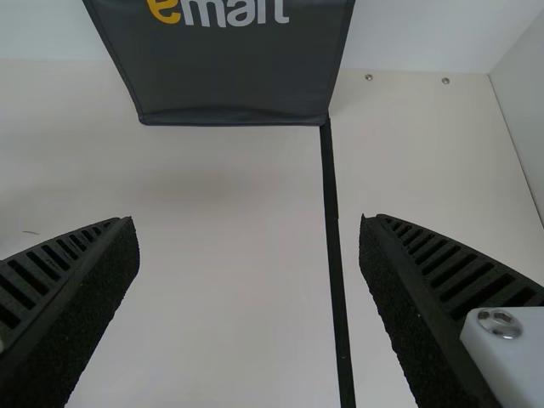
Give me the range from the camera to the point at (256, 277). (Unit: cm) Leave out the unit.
43.0
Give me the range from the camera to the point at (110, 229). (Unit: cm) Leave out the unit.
10.2
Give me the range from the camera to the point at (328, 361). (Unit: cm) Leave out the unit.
39.1
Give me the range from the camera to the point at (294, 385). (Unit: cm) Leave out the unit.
37.9
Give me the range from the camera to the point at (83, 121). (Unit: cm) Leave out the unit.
52.3
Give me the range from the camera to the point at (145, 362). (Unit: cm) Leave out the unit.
38.2
